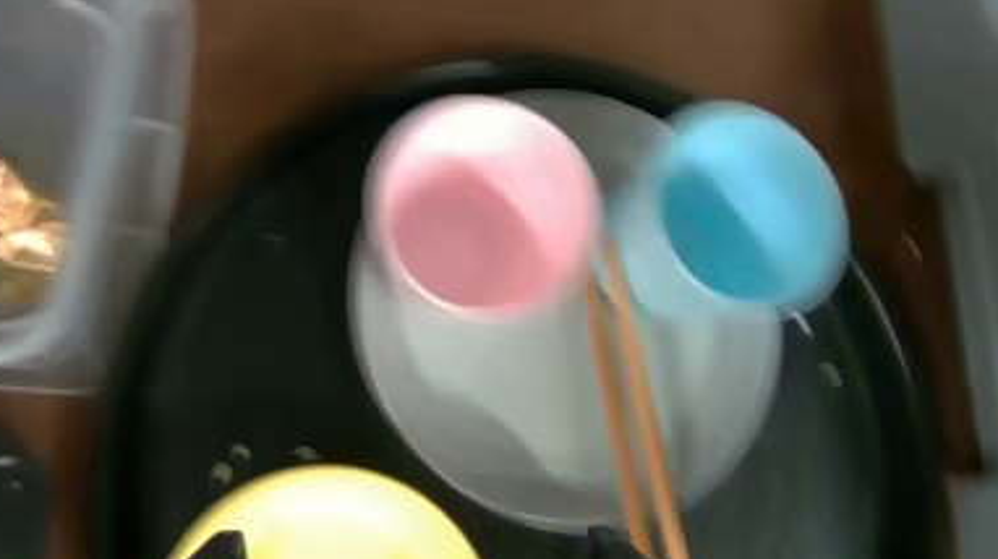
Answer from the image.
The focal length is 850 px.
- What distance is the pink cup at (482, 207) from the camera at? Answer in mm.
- 314 mm.
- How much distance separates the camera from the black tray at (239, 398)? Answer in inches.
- 13.7 in.
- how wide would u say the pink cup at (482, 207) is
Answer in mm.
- 81 mm.
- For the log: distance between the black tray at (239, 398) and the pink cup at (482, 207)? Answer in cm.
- 12.8 cm.
